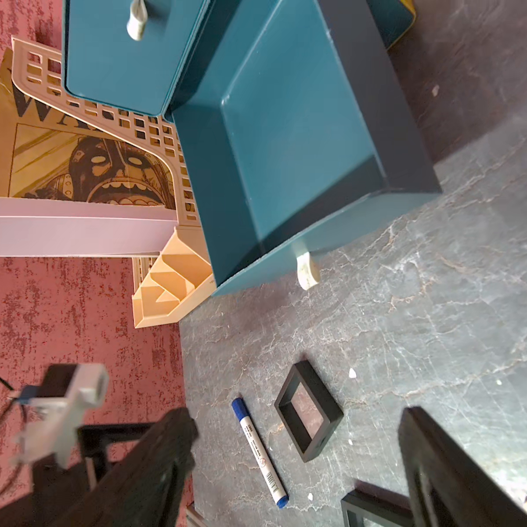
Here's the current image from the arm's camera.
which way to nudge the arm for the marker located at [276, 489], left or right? left
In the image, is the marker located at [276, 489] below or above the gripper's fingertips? below
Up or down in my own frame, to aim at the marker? down
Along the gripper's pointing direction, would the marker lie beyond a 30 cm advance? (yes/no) no
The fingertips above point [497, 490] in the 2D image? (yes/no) yes
